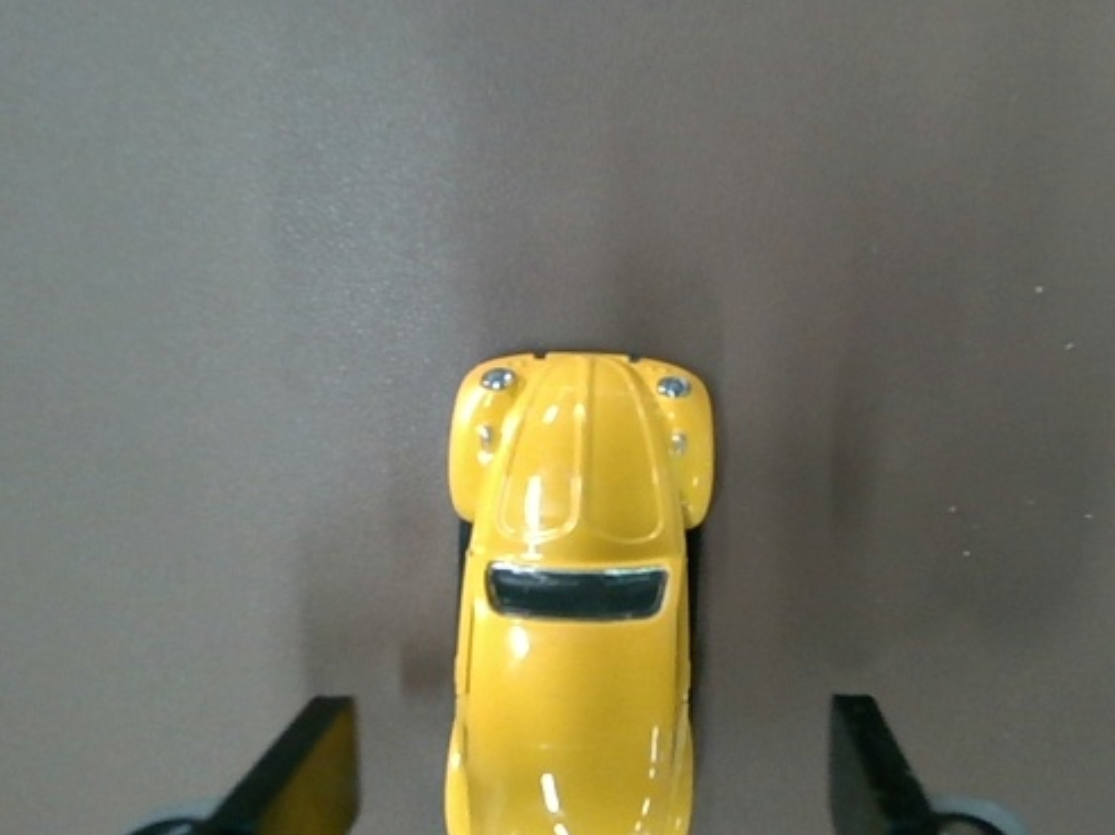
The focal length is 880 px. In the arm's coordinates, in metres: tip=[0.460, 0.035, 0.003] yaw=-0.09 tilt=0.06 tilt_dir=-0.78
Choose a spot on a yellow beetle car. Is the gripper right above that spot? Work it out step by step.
Yellow beetle car: pixel (575, 616)
Going straight down, the gripper lands at: (594, 719)
Gap right in the picture: about -0.002 m
Gap up in the picture: about 0.027 m
Picture right, in the arm's axes = (cos(yaw), sin(yaw)) = (cos(-0.09), sin(-0.09)) = (0.996, -0.090)
Picture up, in the arm's axes = (-sin(yaw), cos(yaw)) = (0.090, 0.996)
Move = gap right * picture right + gap up * picture up = -0.002 * (0.996, -0.090) + 0.027 * (0.090, 0.996) = (0.000, 0.027) m
Target = tip + move = (0.460, 0.035) + (0.000, 0.027) = (0.460, 0.062) m
Distance to move = sqrt(0.000^2 + 0.027^2) = 0.027 m
Lined up (within 0.02 m)? 0.027 >= 0.02, so no
